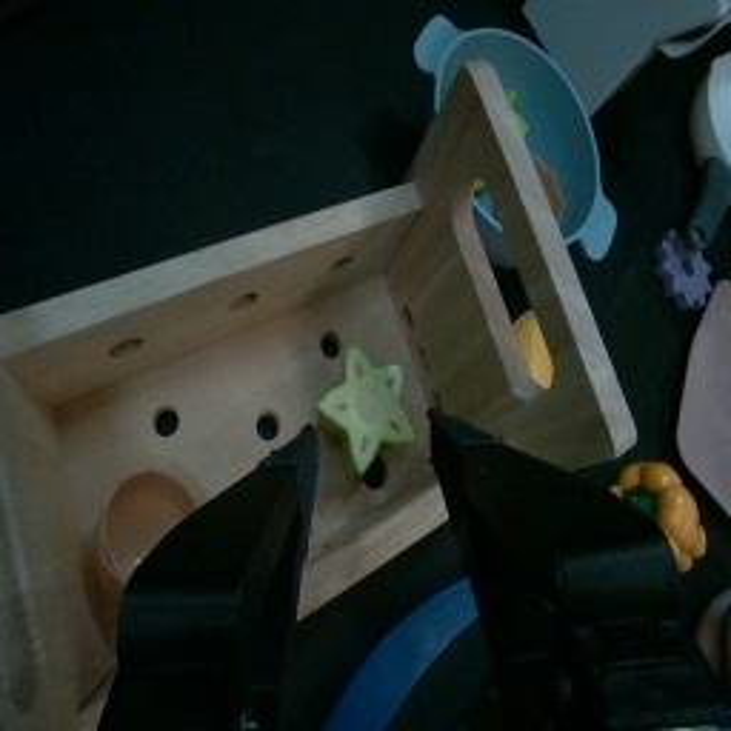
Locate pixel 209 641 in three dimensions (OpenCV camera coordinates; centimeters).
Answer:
(-2.4, 3.1, 6.9)

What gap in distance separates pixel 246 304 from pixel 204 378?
40 millimetres

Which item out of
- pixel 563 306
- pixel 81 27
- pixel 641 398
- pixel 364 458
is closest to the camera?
pixel 563 306

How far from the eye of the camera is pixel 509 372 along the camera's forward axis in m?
0.191

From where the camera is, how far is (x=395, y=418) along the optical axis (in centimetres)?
22.1

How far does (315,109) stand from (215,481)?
0.192m

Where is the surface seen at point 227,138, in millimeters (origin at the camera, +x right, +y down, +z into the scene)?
(-86, -107, 274)

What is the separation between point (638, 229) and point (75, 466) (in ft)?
1.331

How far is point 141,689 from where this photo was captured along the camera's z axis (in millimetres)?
68

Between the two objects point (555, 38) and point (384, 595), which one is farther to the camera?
point (555, 38)

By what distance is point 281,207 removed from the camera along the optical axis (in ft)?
0.901

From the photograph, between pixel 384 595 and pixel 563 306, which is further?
pixel 384 595

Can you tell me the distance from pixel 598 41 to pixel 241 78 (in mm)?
268

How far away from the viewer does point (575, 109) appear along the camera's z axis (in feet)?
0.963

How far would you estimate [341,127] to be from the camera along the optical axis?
0.301 metres

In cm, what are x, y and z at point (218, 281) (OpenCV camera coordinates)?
(-6.1, -2.7, 18.4)

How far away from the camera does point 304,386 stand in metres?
0.243

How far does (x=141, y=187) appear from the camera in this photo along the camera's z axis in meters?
0.252

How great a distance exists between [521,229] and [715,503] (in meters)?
0.272

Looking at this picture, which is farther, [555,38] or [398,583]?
[555,38]

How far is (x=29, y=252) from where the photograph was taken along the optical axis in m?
0.228

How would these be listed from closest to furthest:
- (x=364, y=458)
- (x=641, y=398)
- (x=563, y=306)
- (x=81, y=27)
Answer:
(x=563, y=306)
(x=364, y=458)
(x=81, y=27)
(x=641, y=398)

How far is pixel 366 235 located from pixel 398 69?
6.30 inches
